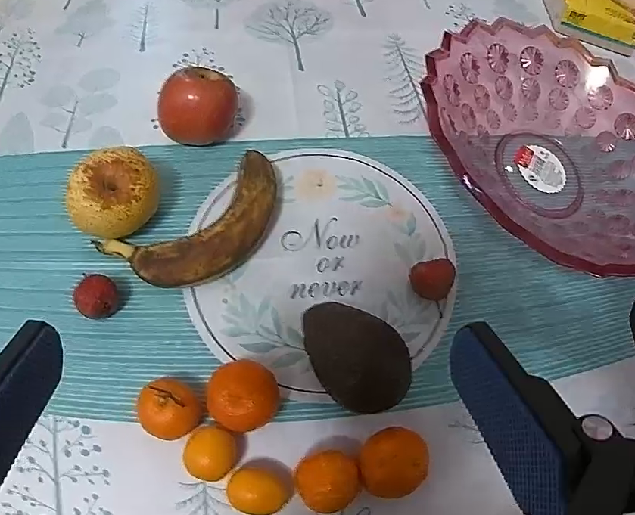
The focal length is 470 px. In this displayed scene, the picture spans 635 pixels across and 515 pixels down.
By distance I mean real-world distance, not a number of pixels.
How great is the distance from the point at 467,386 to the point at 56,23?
0.566 m

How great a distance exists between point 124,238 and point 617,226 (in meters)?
0.412

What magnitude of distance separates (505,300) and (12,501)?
38.4 centimetres

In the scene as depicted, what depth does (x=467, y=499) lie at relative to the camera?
27.4 centimetres

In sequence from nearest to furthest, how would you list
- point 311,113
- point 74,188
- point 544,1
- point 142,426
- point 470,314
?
point 142,426 → point 74,188 → point 470,314 → point 311,113 → point 544,1

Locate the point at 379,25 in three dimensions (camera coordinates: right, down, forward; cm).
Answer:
(7.6, -25.4, 47.0)

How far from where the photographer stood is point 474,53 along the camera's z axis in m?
0.389

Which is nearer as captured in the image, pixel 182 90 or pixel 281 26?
pixel 182 90

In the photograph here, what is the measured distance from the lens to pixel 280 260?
1.108 ft

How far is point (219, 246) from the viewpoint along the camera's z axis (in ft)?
1.006

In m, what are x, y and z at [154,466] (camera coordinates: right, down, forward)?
(-0.099, 0.138, 0.266)

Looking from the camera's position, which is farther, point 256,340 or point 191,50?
point 191,50

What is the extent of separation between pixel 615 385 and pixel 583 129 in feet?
0.820

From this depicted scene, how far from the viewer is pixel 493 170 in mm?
388

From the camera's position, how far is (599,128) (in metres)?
0.401

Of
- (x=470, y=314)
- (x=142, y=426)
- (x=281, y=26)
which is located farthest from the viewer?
(x=281, y=26)

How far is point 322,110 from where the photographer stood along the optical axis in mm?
405

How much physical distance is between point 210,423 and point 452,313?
18.5 cm

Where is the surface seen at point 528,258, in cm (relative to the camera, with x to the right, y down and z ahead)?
(17.5, 0.5, 35.7)

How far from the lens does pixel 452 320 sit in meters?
0.330

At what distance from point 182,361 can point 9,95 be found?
33.9cm

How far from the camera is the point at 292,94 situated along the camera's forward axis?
0.410m

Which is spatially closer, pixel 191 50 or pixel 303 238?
pixel 303 238
